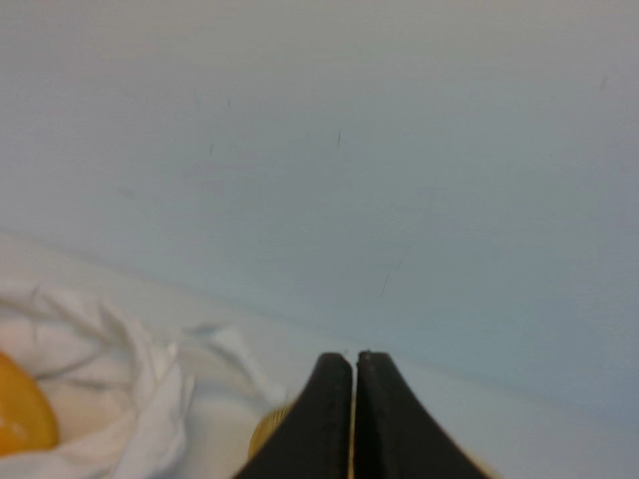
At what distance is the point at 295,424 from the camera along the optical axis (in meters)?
0.087

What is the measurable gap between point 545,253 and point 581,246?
4.0cm

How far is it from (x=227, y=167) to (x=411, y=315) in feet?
0.901

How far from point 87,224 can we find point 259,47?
0.777 feet

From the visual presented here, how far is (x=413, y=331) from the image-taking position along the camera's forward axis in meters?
0.702

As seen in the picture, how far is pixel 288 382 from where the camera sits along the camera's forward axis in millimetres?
569

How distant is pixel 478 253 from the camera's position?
64.5 centimetres

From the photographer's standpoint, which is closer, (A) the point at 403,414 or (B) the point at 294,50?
(A) the point at 403,414

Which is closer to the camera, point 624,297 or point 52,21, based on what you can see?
point 52,21

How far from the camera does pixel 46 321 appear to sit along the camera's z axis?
1.322 feet

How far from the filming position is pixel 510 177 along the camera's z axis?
23.47 inches

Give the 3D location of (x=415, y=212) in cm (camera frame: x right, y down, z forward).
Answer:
(9.8, -2.8, 61.1)

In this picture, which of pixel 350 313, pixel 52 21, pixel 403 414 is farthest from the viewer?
pixel 350 313

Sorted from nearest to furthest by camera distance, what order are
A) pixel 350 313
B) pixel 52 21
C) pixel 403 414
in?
pixel 403 414, pixel 52 21, pixel 350 313

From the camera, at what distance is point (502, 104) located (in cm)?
55.4

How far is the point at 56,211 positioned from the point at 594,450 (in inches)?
26.86

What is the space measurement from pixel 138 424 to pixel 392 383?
26.8 centimetres

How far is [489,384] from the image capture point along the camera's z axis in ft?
2.506

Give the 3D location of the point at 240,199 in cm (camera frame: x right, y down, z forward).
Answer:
(-7.6, -3.8, 58.8)

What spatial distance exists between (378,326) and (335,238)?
0.135 metres

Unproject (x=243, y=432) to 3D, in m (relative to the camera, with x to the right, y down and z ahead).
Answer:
(-0.060, 0.152, 0.477)

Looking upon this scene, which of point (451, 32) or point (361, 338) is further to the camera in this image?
point (361, 338)

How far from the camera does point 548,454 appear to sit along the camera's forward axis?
0.687 m
